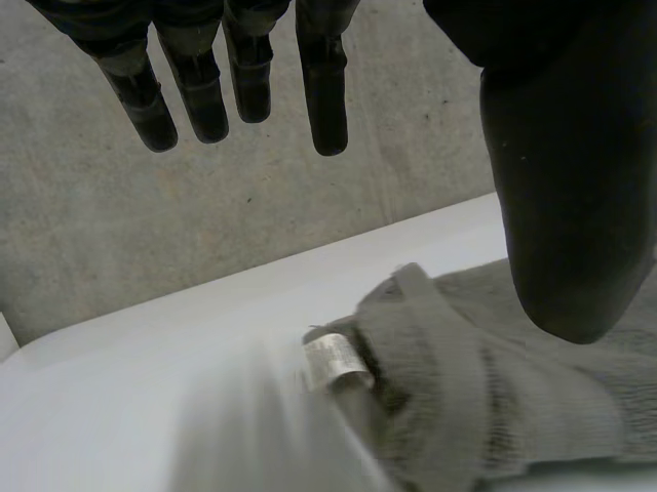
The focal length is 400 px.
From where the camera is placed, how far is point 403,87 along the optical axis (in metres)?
0.63

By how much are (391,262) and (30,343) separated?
1.592ft

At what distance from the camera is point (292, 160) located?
603mm

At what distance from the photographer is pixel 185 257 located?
0.59 meters

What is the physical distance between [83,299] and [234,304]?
0.799 ft

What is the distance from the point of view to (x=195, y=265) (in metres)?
0.59

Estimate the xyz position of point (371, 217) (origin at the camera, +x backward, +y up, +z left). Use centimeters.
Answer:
(-65.1, 5.1, -6.7)

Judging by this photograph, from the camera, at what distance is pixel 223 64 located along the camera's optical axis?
553 mm

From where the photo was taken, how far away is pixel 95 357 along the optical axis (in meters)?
0.41

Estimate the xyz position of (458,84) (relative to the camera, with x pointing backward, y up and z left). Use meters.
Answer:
(-0.649, 0.268, -0.208)

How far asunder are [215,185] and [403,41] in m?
0.36

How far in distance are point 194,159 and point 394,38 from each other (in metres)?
0.35

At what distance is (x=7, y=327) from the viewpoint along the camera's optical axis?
0.53 m

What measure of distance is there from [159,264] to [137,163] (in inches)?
5.73

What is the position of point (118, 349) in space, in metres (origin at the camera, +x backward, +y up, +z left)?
(-0.424, -0.106, 0.223)

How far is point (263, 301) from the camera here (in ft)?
1.56

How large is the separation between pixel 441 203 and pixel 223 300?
1.286 feet

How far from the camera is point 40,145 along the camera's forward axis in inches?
20.39
